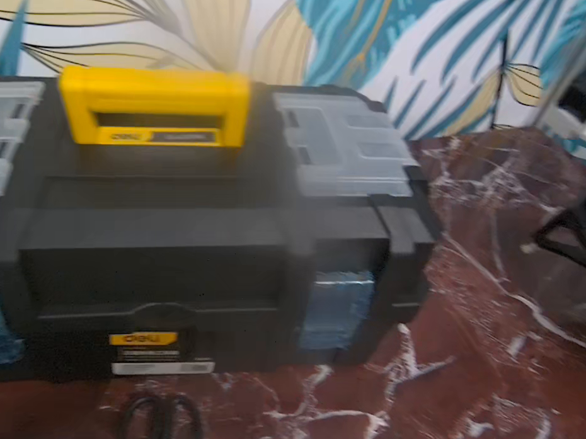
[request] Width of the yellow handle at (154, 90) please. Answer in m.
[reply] Approximately 0.051 metres
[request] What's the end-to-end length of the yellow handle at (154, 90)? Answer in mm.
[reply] Approximately 121 millimetres
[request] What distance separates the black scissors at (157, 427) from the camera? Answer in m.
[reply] Approximately 0.356 metres
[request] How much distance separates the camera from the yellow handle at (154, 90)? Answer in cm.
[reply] Approximately 27.4 centimetres
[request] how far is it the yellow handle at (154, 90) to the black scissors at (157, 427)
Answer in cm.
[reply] Approximately 25.2 centimetres
